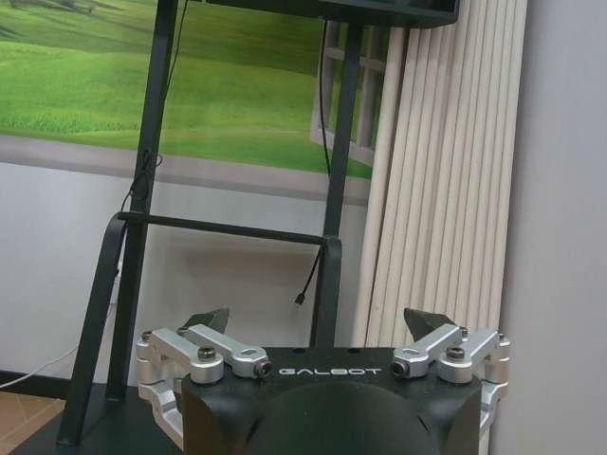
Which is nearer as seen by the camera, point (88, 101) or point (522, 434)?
point (522, 434)

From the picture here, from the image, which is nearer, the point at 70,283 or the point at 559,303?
the point at 559,303

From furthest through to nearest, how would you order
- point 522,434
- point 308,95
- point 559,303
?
point 308,95
point 522,434
point 559,303

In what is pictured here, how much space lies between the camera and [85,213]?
1.12 meters

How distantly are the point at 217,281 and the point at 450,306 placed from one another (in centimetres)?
66.0

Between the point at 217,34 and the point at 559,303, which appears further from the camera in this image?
the point at 217,34

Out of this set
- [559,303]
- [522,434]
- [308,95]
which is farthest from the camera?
[308,95]

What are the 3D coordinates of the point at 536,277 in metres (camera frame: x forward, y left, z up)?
(0.887, -0.571, -0.111)

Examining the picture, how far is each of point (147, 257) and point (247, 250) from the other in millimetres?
304

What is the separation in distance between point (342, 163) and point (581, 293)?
1.984ft

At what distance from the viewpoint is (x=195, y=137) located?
3.671 ft

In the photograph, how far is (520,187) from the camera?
3.254ft

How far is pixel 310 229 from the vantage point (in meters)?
1.11

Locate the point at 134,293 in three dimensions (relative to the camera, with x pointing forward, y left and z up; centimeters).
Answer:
(99.4, 44.3, -16.7)

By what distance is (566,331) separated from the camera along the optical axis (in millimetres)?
771

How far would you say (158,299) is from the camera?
112.0 cm

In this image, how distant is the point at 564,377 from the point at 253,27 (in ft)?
3.95

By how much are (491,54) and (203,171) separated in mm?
869

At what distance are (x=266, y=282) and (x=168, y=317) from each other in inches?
12.34

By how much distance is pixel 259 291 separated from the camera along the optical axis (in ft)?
3.66

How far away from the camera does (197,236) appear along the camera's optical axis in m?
1.11

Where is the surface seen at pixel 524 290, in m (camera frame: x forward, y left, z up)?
(0.926, -0.567, -0.149)

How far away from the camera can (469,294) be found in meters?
0.98
